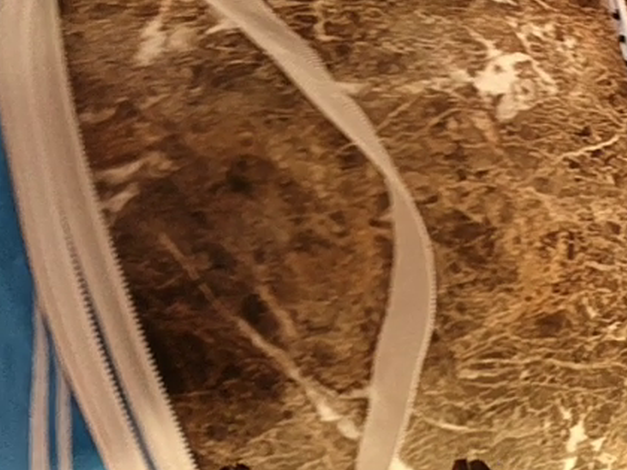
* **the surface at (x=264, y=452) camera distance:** 14.3 centimeters
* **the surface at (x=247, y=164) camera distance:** 14.9 centimeters
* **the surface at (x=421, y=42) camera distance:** 16.0 centimeters
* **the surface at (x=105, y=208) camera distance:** 14.2 centimeters
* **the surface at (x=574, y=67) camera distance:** 16.8 centimeters
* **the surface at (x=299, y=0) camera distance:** 15.6 centimeters
